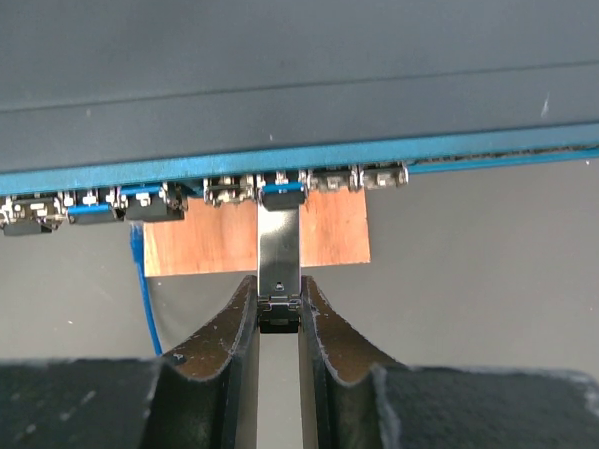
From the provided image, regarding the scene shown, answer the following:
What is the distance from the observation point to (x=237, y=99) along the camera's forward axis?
0.100 metres

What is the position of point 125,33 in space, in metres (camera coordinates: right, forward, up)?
(-0.045, 0.100, 0.049)

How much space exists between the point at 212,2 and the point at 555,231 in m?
0.443

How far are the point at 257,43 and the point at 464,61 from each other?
5.5cm

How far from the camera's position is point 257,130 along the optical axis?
10.0 cm

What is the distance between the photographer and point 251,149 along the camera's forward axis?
0.100m

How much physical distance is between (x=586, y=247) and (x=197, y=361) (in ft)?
1.578

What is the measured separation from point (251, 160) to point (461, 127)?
55mm

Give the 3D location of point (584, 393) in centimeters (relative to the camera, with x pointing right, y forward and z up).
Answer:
(2.4, 3.4, -1.5)

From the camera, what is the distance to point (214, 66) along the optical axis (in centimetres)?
10.1

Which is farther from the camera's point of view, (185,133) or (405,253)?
(405,253)

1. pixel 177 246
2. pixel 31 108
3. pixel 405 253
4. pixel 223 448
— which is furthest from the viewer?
pixel 405 253

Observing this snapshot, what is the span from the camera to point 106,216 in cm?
10.6

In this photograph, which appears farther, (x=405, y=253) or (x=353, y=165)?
(x=405, y=253)

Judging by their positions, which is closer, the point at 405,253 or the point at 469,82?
the point at 469,82

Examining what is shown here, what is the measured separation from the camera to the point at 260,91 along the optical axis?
101 millimetres

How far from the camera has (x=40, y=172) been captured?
9.7cm

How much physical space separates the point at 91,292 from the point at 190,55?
350 mm

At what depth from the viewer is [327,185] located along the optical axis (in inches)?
4.39

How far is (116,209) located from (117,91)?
1.24 inches

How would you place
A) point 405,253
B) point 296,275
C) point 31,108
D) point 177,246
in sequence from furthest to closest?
1. point 405,253
2. point 177,246
3. point 296,275
4. point 31,108

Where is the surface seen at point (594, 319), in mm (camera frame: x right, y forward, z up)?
(311, 414, -100)

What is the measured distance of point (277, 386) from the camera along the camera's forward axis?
382 millimetres
